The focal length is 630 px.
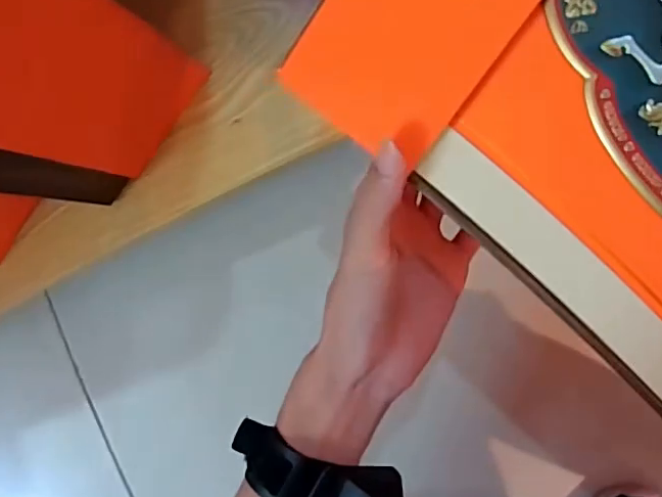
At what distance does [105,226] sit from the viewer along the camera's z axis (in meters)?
0.428

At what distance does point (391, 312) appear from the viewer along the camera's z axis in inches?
12.43

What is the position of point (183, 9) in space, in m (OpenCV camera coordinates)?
(-0.105, -0.174, 0.422)

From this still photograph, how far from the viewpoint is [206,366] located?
1.750 feet

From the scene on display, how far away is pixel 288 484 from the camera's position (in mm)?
324

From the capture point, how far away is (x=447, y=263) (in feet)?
1.174

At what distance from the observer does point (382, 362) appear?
0.329 metres

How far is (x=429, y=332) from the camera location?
0.345 meters

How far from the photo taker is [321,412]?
32.8 cm

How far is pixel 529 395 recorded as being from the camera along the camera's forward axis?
0.485 meters
